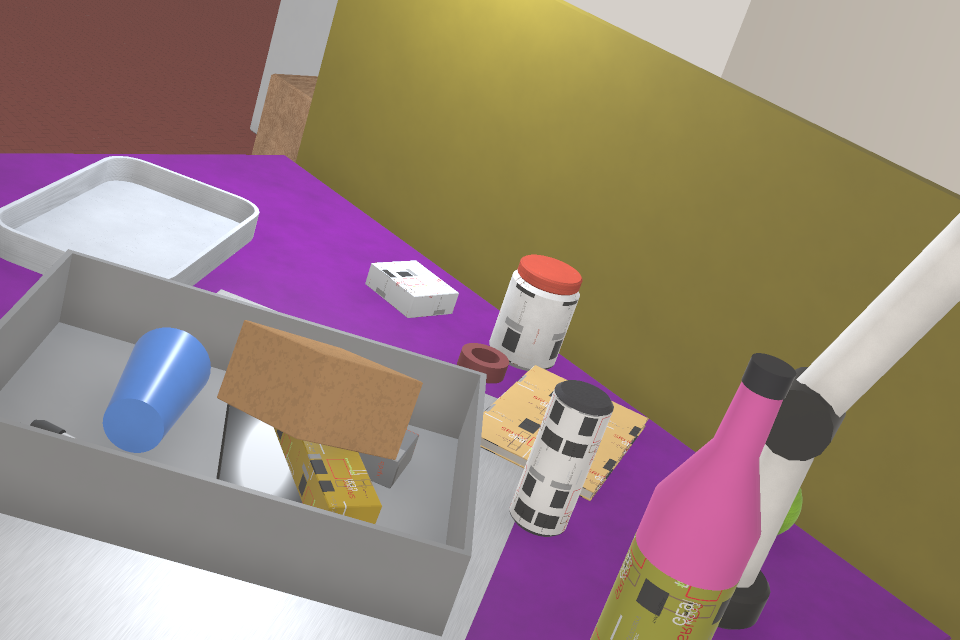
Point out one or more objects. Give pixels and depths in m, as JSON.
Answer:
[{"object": "cup", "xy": [155, 388], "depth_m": 1.018}]

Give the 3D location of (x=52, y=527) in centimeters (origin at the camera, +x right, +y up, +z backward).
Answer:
(-31.1, -15.1, -92.7)

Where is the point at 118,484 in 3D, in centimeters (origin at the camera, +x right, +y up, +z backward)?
(-25.8, -11.7, -91.0)

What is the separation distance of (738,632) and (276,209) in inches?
32.32

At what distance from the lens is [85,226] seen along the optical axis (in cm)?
139.2

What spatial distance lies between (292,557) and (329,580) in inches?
1.28

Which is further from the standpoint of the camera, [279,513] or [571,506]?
[571,506]

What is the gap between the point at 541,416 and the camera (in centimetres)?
129.8

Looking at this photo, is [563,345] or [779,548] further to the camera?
[563,345]

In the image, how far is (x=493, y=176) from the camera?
1.575 m

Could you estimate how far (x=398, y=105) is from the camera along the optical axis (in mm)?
1682

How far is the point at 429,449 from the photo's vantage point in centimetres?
118.5

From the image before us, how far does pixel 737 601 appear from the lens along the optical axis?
106.3cm

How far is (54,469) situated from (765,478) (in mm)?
550

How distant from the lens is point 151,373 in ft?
3.385

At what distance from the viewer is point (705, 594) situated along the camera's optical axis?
33.11 inches

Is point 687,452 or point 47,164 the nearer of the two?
point 687,452

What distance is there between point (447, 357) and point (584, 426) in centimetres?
34.3
